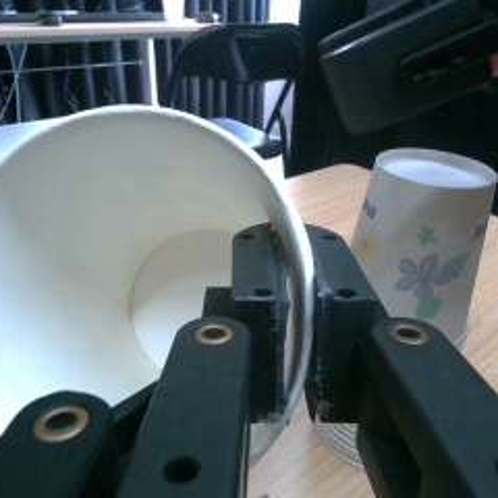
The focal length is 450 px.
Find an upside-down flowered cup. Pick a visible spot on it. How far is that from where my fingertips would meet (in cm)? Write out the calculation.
Where the fingertips would meet: at (281, 279), depth ≈ 11.4 cm
Upside-down flowered cup: at (426, 239), depth ≈ 19.2 cm
Ahead = object depth − fingertip depth = 19.2 − 11.4 = 7.8 cm
Right of the fingertips ≈ 6.9 cm
Down from the fingertips ≈ -1.2 cm
Total distance = √(ahead² + right² + down²) = √(7.8² + 6.9² + (-1.2)²) = 10.5 cm
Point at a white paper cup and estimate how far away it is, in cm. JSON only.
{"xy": [115, 270], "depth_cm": 16.3}
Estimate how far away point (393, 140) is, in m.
1.536
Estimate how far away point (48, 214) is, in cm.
12.8
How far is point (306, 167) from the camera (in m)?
1.693
